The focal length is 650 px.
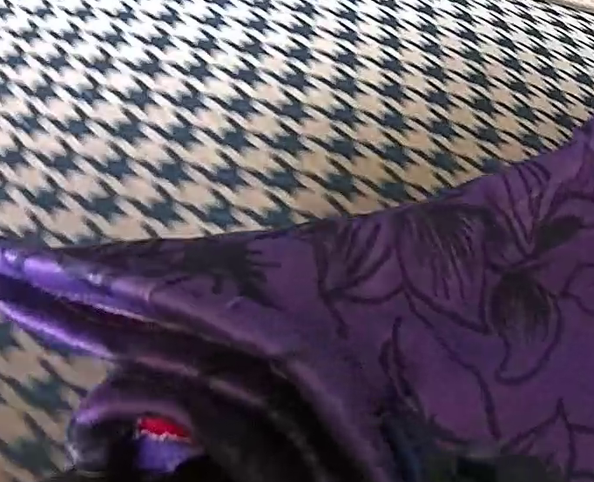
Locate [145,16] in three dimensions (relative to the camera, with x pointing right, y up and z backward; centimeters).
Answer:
(-10.1, 14.7, -40.1)

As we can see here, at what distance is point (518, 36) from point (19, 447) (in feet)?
1.37

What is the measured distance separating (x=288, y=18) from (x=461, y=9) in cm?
13.6

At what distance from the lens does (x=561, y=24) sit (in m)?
0.47

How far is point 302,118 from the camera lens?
361 mm

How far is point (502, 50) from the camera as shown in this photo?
43.1 cm

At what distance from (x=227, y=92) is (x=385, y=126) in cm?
9.2

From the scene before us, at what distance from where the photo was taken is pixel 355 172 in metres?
0.34

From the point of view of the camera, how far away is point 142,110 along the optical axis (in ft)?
1.15

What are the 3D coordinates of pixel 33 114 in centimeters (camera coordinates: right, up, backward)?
(-14.9, 7.2, -34.0)

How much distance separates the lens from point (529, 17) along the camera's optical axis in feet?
1.53

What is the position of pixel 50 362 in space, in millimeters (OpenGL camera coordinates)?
(-103, -49, -253)

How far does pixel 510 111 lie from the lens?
38.9 cm

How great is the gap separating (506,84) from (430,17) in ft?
0.26

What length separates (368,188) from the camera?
333mm

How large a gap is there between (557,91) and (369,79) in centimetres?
13.5

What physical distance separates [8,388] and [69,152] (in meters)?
0.13

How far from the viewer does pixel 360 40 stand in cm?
41.2
